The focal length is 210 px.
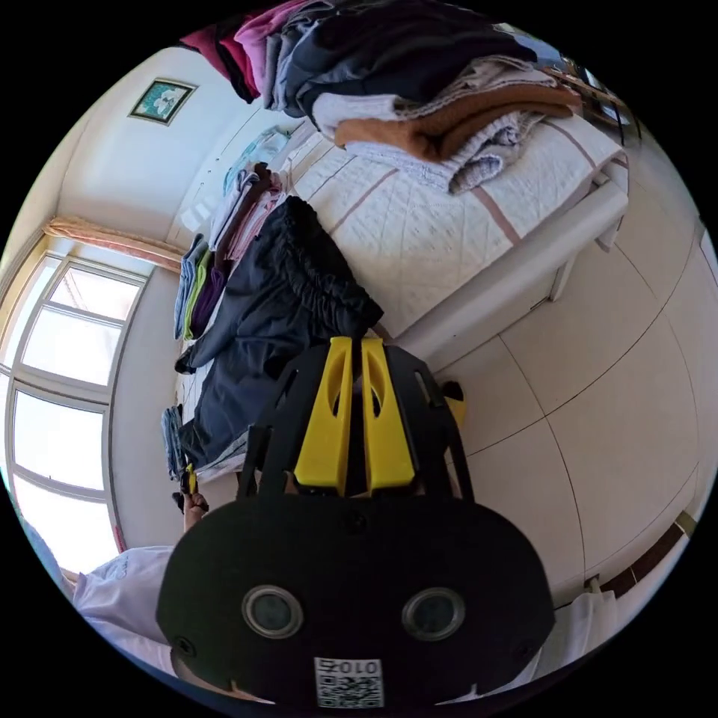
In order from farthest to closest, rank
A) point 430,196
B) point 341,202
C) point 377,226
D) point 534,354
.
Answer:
point 534,354 → point 341,202 → point 377,226 → point 430,196

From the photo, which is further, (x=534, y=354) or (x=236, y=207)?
(x=534, y=354)

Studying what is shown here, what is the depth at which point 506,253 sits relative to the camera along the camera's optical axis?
0.537ft

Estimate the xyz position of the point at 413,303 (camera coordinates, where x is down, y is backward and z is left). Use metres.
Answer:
(-0.066, -0.212, -0.059)

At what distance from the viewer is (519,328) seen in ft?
1.766

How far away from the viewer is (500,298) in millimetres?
227

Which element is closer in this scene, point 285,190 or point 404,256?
point 404,256

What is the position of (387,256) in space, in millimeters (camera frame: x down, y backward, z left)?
(-112, -198, -31)

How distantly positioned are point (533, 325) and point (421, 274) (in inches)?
22.74

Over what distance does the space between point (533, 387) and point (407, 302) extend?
566 mm

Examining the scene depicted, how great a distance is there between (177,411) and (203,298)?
0.666m

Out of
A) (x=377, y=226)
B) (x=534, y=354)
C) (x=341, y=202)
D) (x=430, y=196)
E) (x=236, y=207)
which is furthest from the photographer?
(x=534, y=354)

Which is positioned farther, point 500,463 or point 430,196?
point 500,463

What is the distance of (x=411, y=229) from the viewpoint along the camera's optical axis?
0.180m

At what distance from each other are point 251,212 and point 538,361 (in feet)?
3.079

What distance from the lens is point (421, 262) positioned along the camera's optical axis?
18.9 centimetres

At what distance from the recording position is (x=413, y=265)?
192 millimetres

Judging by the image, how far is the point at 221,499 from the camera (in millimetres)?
1112

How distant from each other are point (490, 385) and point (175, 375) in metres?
1.867

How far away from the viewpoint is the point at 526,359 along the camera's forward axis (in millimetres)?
518

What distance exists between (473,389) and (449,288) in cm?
52.6

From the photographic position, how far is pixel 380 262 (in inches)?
8.03

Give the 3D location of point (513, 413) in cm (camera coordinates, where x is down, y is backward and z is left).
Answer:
(14.5, -52.3, -47.0)
